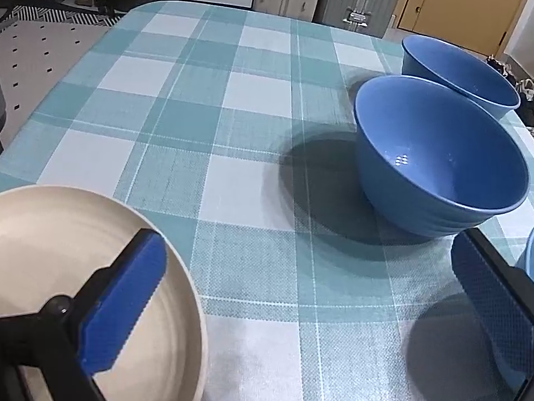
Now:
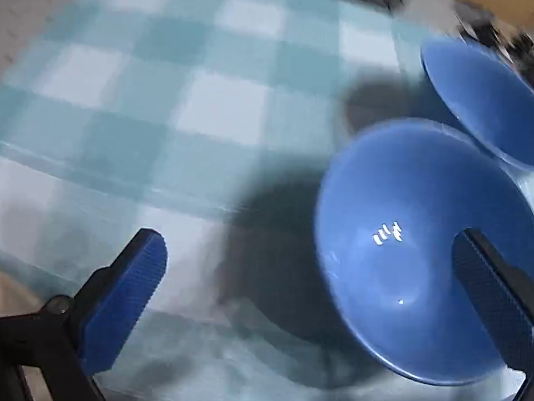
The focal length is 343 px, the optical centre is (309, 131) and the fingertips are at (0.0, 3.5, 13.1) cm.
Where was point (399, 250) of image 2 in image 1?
[412, 173]
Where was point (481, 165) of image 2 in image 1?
[465, 105]
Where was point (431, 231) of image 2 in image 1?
[434, 162]
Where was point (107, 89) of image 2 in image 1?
[158, 83]
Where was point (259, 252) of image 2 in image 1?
[306, 182]
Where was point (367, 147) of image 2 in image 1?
[378, 88]
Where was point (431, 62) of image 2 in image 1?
[412, 46]
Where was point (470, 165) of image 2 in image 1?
[457, 106]
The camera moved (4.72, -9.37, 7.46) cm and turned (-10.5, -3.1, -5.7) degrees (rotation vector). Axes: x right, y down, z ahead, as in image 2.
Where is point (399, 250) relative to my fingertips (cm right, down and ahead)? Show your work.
In image 1: (412, 173)
Lens distortion: small
With the camera's turn undone = (412, 173) rotated by (10.5, 3.1, 5.7) degrees = (430, 121)
Disparity in y = 121 - 250 = -129 px
Pixels from centre = 121 - 131 = -10 px
Depth = (focal length * move down - pixels from centre * move ahead) / disparity = (343 * (-9.37) - (-10) * 7.46) / (-129) = (-3213.91 - (-74.6)) / (-129) = -3139.31 / (-129) = 24.3 cm
Right of the camera: about 6.9 cm
Down from the camera: about 9.1 cm
Offset = (right, down, depth) - fingertips = (6.9, 9.1, 24.3) - (0.0, 3.5, 13.1) = (6.9, 5.6, 11.2) cm
Between the fingers? no
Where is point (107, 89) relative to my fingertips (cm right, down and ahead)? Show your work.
In image 1: (158, 83)
Lens distortion: significant, but it mostly cancels in the depth
With the camera's turn undone = (158, 83) rotated by (10.5, 3.1, 5.7) degrees = (182, 4)
Disparity in y = 4 - 89 = -85 px
Pixels from centre = 4 - 131 = -127 px
Depth = (focal length * move down - pixels from centre * move ahead) / disparity = (343 * (-9.37) - (-127) * 7.46) / (-85) = (-3213.91 - (-947.42)) / (-85) = -2266.49 / (-85) = 26.7 cm
Right of the camera: about -18.1 cm
Down from the camera: about -3.7 cm
Offset = (right, down, depth) - fingertips = (-18.1, -3.7, 26.7) - (0.0, 3.5, 13.1) = (-18.1, -7.2, 13.6) cm
Between the fingers? no
